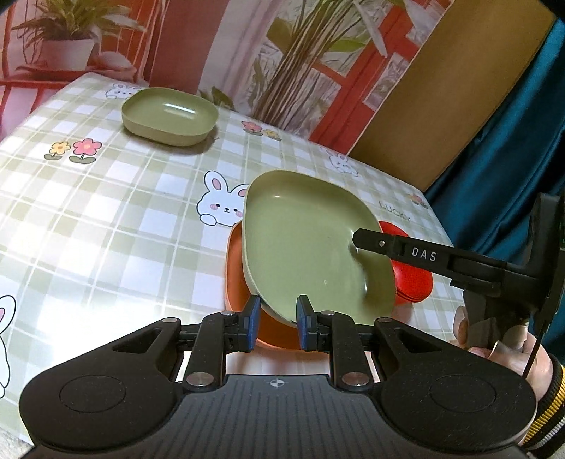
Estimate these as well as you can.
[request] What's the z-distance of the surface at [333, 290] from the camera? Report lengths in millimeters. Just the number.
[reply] 202
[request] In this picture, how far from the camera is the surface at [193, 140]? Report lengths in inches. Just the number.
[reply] 13
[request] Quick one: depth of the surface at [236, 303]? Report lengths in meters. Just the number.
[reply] 0.22
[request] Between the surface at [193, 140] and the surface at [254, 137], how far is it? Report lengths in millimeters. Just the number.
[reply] 146
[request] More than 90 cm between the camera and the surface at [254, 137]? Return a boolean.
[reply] False
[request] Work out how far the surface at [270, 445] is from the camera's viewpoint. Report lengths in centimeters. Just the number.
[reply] 4
